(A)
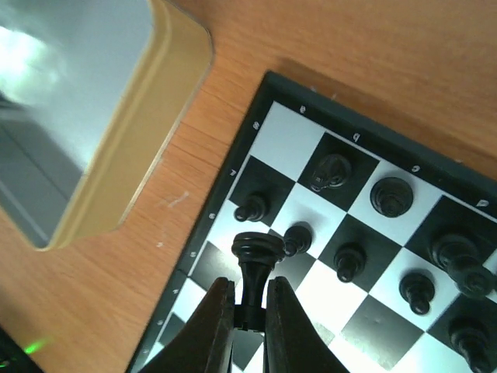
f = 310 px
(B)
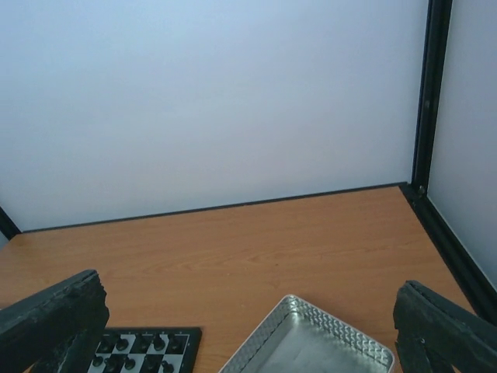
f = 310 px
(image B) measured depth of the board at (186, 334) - 49.5 centimeters
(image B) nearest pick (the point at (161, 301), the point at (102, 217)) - the point at (161, 301)
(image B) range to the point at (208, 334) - 50.4 centimeters
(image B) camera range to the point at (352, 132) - 71.4 centimeters
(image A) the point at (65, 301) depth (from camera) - 29.0 centimeters
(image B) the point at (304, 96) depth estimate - 67.6 centimeters
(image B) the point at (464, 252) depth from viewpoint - 54.8 centimeters
